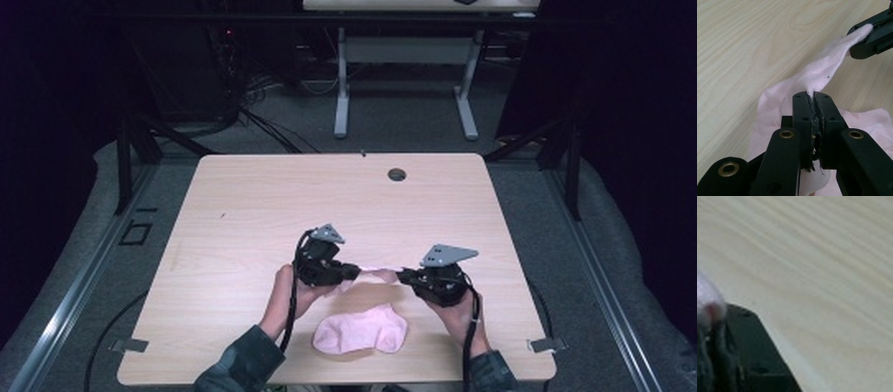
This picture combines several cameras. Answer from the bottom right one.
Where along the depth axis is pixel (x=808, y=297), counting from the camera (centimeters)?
21.8 cm.
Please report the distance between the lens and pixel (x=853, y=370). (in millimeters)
197 mm.
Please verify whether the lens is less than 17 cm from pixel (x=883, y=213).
No.
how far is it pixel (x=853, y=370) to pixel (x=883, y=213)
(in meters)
0.103 m.
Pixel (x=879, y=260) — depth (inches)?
9.5 in.
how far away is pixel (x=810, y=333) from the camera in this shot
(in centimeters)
20.5 cm.
